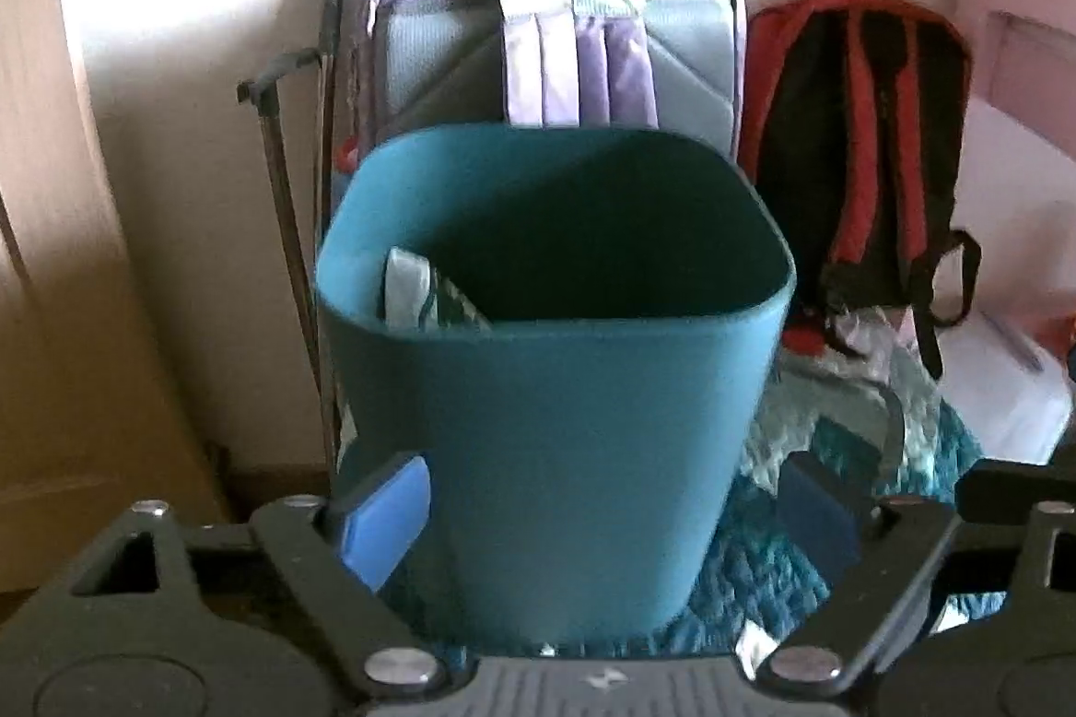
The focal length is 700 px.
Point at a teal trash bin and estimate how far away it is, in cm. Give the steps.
Location: (578, 430)
Edges: (340, 379), (760, 391)
Size in the image = sqrt((760 - 340)^2 + (391 - 379)^2) = 420 px
True size: about 19.1 cm
Distance from the camera = focal length * true size / size in the image = 700 * 19.1 / 420 = 31.8 cm
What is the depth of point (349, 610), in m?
0.067
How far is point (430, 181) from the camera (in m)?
0.440
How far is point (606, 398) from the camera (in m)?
0.283
